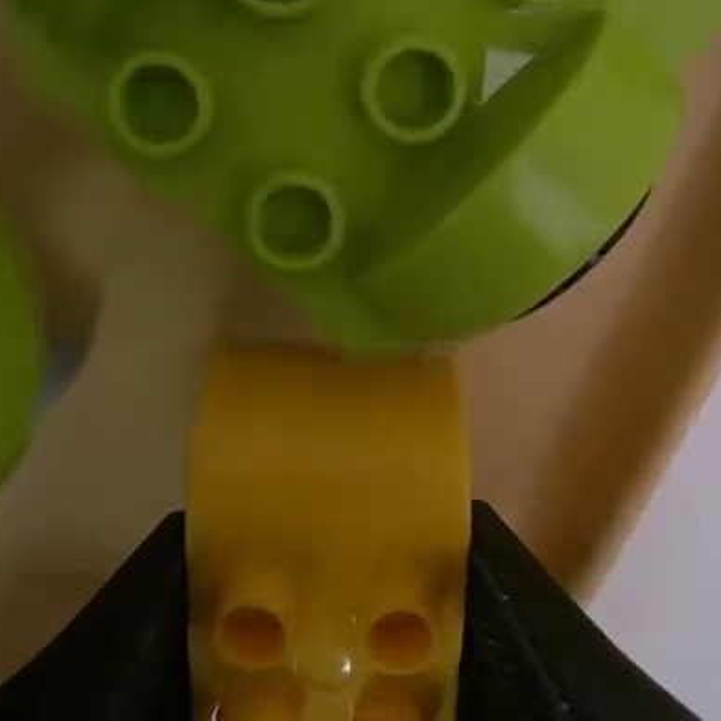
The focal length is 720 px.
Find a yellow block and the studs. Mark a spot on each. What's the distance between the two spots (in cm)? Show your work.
Yellow block: pixel (329, 434), depth: about 8.0 cm
Studs: pixel (402, 640), depth: about 7.8 cm
Gap across the image: about 2.4 cm
Depth gap = 8.0 - 7.8 = 0.2 cm
Distance = sqrt(gap across the image^2 + depth gap^2) = sqrt(2.4^2 + 0.2^2) = 2.4 cm
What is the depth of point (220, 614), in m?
0.076
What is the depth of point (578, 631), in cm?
6.2
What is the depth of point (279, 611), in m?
0.076
